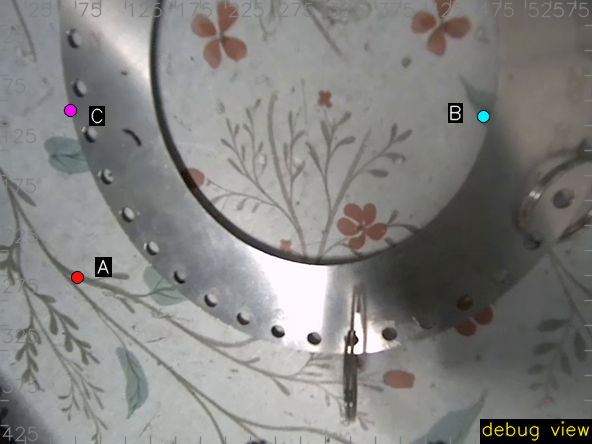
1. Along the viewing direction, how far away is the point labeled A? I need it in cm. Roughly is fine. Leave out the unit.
13
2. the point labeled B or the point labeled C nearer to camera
point labeled B
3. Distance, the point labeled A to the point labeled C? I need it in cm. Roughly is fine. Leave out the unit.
5
